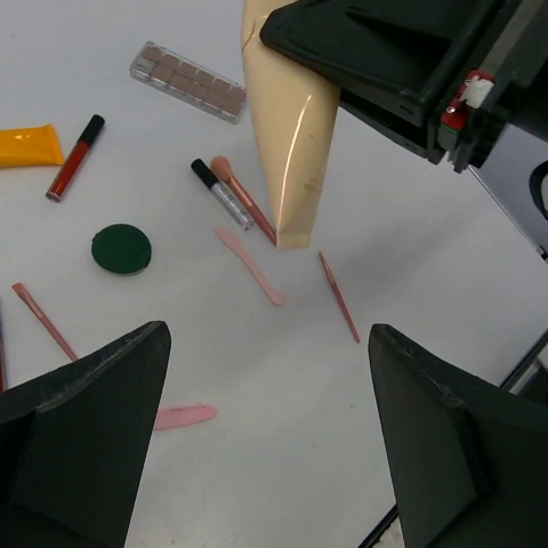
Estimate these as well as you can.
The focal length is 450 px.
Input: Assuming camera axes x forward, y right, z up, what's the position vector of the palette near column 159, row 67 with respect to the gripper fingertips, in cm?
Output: [34.5, -13.6, 25.5]
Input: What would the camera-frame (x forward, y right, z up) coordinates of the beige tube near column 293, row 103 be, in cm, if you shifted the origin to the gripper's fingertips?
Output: [2.6, 0.9, 8.7]
